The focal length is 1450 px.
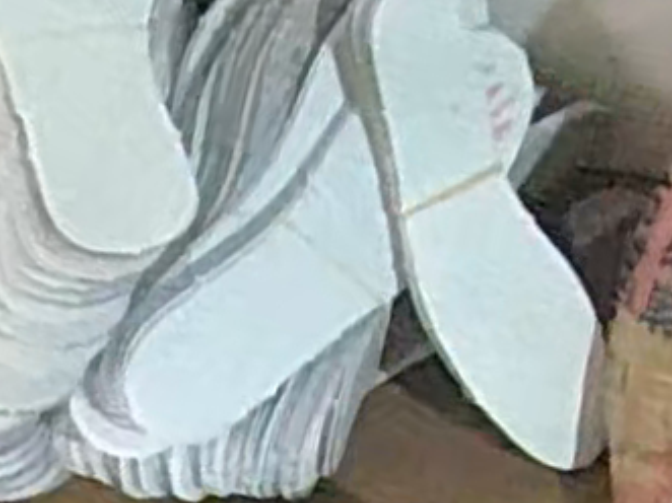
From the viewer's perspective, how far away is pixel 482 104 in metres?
0.76

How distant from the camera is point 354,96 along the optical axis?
0.74m

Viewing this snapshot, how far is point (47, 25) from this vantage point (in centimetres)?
67.5

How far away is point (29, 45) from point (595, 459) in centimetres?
35.4

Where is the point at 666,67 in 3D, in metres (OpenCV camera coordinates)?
(0.181, -0.100, 0.789)

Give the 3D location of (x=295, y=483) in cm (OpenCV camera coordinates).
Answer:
(-2.0, 11.4, 71.1)

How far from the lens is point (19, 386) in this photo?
2.127ft

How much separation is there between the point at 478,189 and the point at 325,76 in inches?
3.83

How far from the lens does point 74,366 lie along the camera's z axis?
642 millimetres

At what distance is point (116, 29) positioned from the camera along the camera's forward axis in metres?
0.68

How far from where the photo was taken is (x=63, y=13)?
680 millimetres

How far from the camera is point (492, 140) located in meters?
0.76

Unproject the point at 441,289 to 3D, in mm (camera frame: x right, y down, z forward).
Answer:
(55, 20, 753)

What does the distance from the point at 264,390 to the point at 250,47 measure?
0.588 ft

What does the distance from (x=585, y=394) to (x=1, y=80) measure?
1.106ft

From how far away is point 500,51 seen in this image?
77.8 cm

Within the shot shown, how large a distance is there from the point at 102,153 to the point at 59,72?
0.05 metres

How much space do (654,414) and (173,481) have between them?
24.8 centimetres
